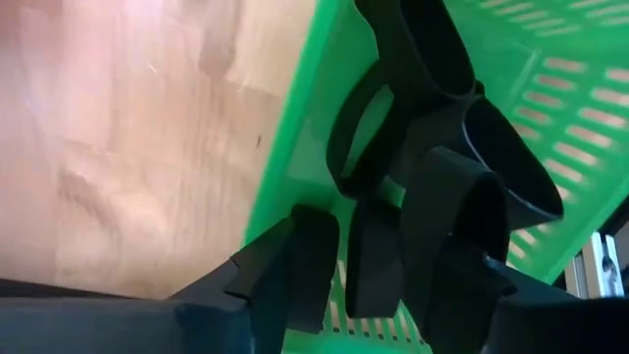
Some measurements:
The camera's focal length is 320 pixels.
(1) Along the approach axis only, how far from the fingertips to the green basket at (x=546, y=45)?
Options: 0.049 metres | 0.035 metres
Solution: 0.035 metres
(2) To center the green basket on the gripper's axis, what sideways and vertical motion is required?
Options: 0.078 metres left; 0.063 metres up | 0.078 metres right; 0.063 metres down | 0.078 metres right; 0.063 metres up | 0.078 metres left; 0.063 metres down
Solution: 0.078 metres right; 0.063 metres up
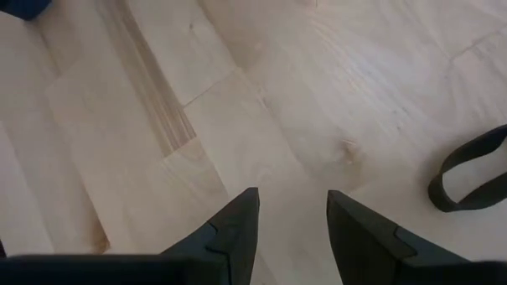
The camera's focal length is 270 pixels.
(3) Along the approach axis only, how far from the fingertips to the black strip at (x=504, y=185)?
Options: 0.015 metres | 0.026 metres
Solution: 0.015 metres
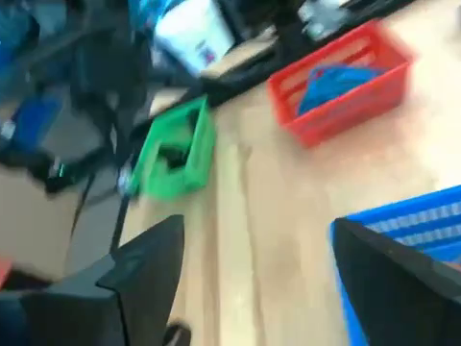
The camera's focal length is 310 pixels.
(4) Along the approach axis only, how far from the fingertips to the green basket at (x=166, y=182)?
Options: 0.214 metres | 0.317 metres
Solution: 0.317 metres
